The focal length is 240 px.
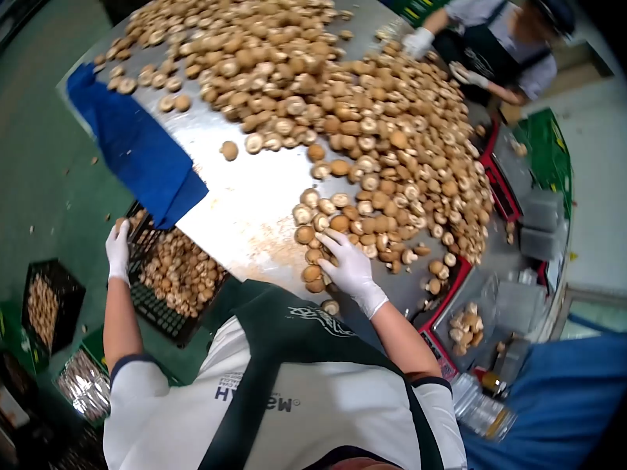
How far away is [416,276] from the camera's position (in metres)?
0.647

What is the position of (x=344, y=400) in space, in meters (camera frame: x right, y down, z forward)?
(0.035, 0.162, 0.195)

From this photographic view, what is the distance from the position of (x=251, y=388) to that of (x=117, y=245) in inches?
17.01

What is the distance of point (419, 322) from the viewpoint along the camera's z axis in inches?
23.00

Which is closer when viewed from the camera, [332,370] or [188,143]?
[332,370]

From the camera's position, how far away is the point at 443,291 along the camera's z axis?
63.1cm

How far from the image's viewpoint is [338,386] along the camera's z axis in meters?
0.205

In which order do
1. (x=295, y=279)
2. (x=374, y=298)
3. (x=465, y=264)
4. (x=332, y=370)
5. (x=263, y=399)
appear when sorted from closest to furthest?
(x=263, y=399) → (x=332, y=370) → (x=374, y=298) → (x=295, y=279) → (x=465, y=264)

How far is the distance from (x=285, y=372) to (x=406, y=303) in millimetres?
541

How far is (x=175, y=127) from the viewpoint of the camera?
1.455 ft

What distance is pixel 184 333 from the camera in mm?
748

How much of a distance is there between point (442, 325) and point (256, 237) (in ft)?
1.683

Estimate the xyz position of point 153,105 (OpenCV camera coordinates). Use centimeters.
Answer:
(-37.5, -31.6, 41.9)

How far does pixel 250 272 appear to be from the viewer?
1.647ft

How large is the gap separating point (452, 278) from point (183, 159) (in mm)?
749

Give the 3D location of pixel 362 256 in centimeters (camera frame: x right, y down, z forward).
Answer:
(9.9, 4.2, 47.5)

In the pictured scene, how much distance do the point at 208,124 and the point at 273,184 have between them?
0.208m

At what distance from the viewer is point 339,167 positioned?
1.738 feet

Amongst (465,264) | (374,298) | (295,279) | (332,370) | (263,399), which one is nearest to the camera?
(263,399)

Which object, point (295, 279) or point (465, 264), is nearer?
point (295, 279)

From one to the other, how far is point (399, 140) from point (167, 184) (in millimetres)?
533

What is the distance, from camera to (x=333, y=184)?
1.811 ft

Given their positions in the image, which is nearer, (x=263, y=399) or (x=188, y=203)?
(x=263, y=399)
